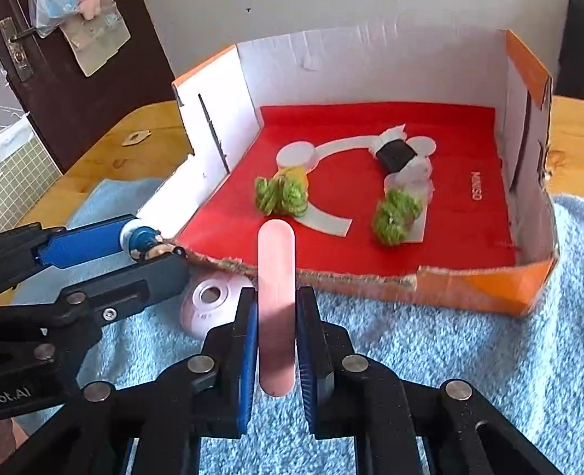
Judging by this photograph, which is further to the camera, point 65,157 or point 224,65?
point 65,157

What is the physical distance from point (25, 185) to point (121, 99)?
642mm

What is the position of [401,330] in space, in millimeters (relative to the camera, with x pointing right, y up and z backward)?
(63, -54, -183)

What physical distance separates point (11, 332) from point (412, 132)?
1.104ft

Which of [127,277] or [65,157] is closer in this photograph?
[127,277]

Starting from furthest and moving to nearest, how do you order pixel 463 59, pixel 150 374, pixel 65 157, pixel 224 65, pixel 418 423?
pixel 65 157 → pixel 224 65 → pixel 463 59 → pixel 150 374 → pixel 418 423

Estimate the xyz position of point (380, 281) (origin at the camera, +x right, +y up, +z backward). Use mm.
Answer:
(40, -20, -150)

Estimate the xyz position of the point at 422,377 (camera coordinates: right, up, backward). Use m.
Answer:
(0.071, -0.076, -0.162)

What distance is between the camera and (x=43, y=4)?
2.389 feet

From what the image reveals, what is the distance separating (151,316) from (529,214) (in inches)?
10.75

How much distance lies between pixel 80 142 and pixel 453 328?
1.44 m

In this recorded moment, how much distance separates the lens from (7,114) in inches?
30.22

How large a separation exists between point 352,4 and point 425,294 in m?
1.27

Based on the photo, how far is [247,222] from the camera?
0.27 m

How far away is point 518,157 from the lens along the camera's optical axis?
0.681ft

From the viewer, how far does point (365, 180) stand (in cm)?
27.6

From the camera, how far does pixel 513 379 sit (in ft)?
0.46

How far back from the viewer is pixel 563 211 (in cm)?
19.9

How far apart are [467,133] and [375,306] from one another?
200 mm

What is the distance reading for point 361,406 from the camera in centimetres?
6.9

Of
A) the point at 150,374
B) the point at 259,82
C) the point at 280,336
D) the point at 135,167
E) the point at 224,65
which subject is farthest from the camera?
the point at 135,167

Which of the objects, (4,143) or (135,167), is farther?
(4,143)

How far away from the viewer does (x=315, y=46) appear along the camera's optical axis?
0.956 ft
